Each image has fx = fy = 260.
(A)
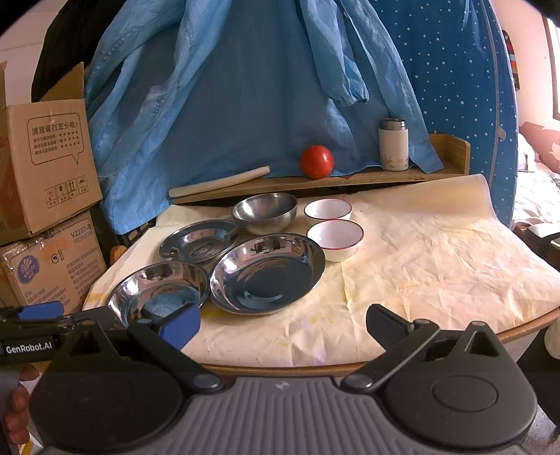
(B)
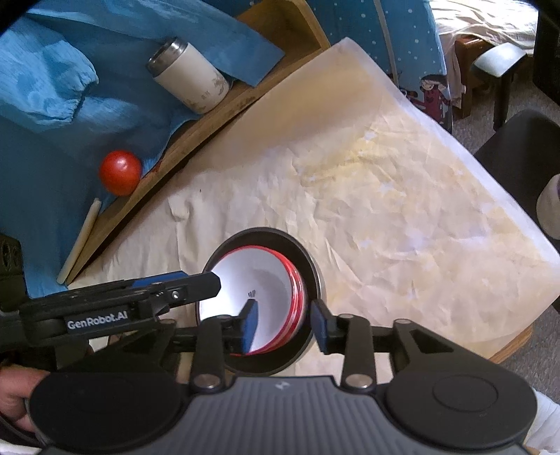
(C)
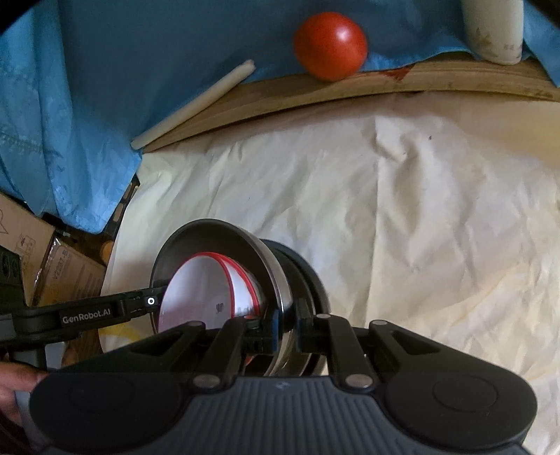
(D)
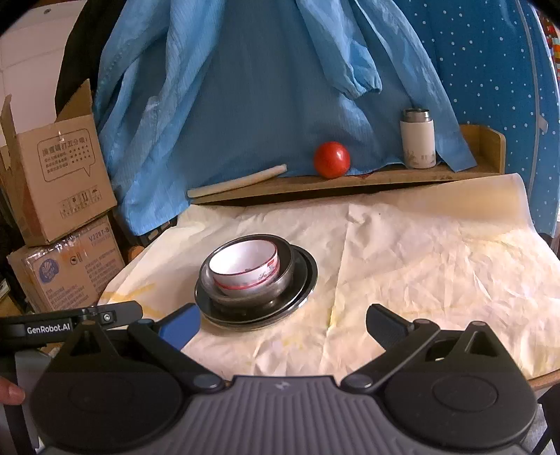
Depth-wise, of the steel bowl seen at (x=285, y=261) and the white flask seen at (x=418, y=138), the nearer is the steel bowl.
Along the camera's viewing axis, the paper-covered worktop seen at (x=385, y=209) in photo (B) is 21.9 centimeters out.
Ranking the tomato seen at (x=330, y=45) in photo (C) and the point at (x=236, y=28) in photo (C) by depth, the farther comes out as the point at (x=236, y=28) in photo (C).
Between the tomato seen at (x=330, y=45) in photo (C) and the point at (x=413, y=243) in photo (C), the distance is 18.7 centimeters.
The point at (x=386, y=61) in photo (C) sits 19.3 centimeters from the camera.
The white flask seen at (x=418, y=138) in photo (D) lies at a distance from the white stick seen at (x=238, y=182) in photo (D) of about 37.9 centimeters.
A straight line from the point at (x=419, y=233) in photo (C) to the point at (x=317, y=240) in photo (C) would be 9.5 centimeters long.
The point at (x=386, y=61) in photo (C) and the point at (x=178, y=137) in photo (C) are 29.1 centimeters apart.
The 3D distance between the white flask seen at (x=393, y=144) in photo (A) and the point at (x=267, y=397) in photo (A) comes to 54.4 centimeters.
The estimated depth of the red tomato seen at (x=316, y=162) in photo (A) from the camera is 49.9 centimeters.
